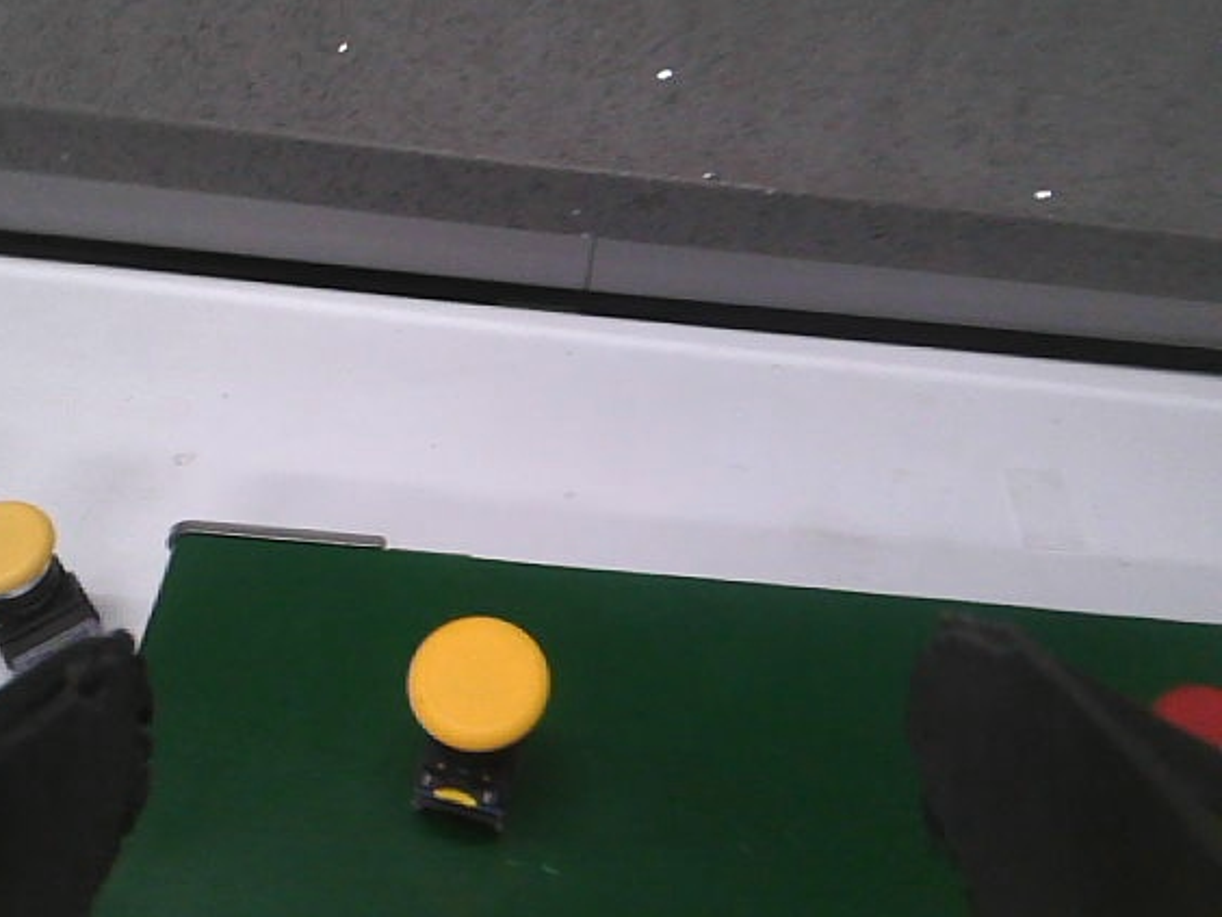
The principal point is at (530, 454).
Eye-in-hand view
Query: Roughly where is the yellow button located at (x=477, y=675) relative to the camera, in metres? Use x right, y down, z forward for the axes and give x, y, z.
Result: -0.015, 0.063, 0.303
